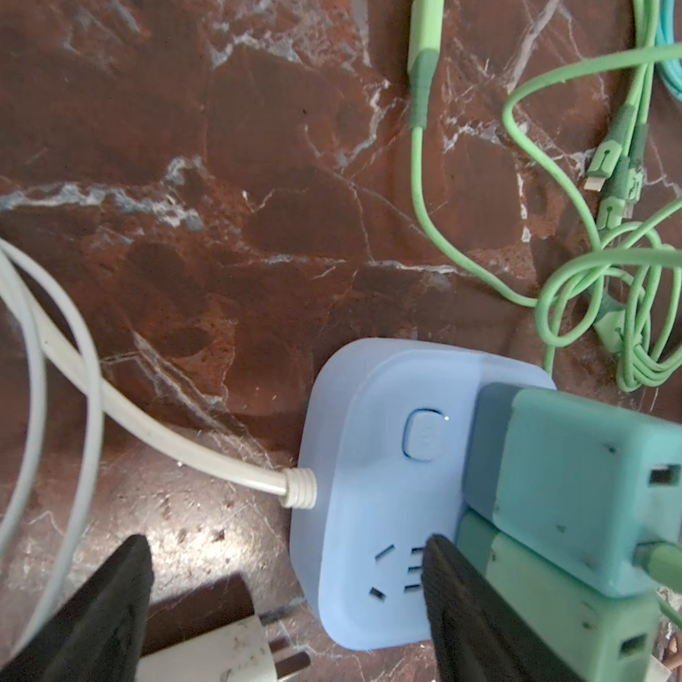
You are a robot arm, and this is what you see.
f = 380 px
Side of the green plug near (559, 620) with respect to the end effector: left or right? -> Right
